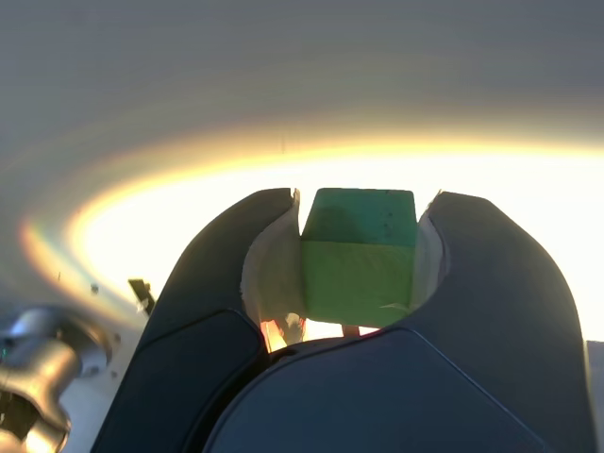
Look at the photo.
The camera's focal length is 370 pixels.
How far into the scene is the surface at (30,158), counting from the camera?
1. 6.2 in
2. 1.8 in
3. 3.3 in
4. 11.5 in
4
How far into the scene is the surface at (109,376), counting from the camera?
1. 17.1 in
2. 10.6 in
1
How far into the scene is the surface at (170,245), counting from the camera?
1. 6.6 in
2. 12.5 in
2
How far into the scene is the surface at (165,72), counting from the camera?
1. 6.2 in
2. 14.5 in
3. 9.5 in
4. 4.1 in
3
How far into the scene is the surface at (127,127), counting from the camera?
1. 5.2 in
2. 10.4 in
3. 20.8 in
2
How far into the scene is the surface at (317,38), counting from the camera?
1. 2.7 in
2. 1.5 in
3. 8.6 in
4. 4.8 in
3
